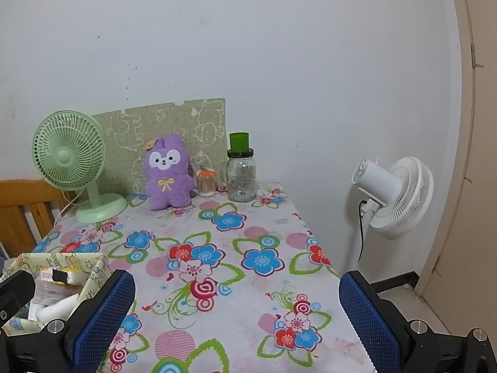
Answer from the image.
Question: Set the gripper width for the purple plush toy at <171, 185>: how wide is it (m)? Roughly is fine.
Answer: 0.12 m.

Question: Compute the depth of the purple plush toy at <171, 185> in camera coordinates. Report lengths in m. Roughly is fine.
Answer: 0.67 m.

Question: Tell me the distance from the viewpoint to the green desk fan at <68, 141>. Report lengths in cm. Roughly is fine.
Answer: 51 cm.

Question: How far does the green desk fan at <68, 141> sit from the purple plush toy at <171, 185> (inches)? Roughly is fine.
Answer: 12 in.

